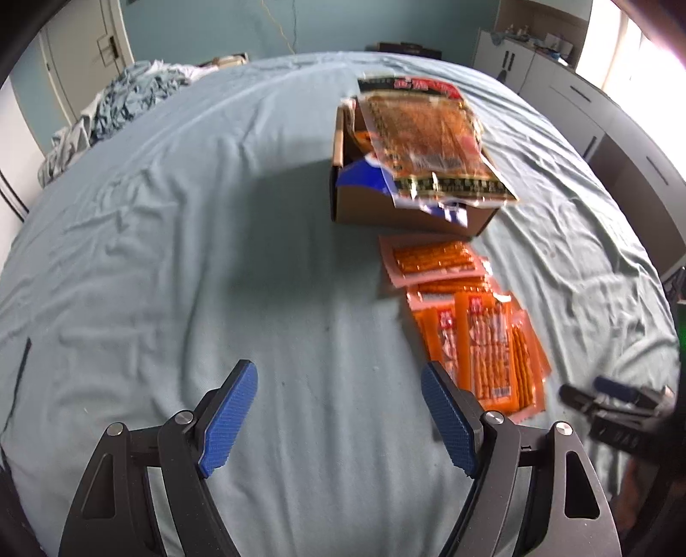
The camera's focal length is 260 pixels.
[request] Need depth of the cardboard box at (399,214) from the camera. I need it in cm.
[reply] 26.1 centimeters
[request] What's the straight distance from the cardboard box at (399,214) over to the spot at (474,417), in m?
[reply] 0.224 meters
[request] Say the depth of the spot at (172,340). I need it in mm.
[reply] 216 millimeters
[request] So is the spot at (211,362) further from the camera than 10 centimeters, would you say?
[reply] yes
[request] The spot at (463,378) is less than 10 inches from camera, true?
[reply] yes
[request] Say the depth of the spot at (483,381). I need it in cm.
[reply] 19.3 centimeters
